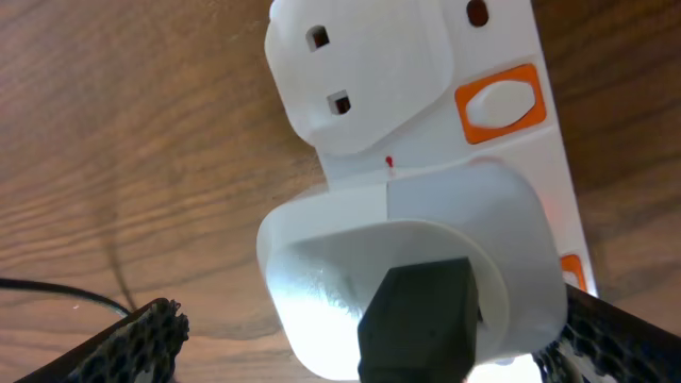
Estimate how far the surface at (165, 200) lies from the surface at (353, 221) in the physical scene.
Approximately 5 in
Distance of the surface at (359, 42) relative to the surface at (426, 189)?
Approximately 2 in
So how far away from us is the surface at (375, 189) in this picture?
Approximately 3 in
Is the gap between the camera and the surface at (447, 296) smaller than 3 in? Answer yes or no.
Yes
